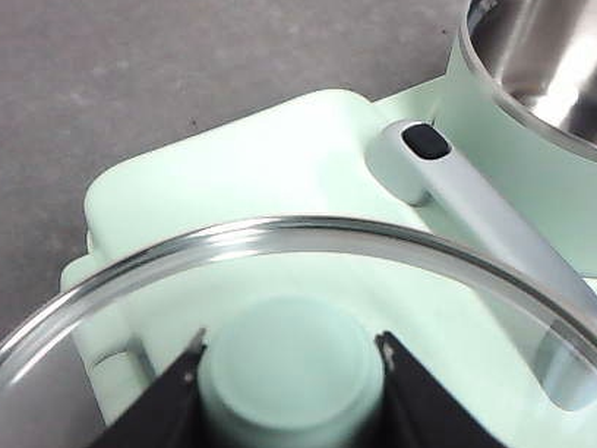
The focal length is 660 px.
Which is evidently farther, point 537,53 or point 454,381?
point 537,53

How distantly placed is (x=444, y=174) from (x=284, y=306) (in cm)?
18.8

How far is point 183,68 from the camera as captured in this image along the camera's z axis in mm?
496

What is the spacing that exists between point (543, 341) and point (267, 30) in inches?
16.26

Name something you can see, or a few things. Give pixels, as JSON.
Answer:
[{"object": "glass lid", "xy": [63, 359]}]

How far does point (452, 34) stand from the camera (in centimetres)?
53.6

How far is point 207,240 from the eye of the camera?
18.3 centimetres

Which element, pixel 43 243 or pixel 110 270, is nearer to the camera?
pixel 110 270

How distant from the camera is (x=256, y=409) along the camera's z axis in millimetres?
100

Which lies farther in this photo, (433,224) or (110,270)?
(433,224)

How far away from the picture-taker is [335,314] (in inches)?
4.51

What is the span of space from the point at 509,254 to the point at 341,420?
0.186 m

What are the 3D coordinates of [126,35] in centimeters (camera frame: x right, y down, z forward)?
(-13.5, -14.8, 51.5)

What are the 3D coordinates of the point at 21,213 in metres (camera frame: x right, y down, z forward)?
(-0.171, -0.007, 0.411)

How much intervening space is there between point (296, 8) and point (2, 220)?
28.7 centimetres

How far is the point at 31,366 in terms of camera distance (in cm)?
16.4

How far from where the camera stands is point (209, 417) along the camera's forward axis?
0.334 feet

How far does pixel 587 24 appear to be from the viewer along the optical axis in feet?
1.262
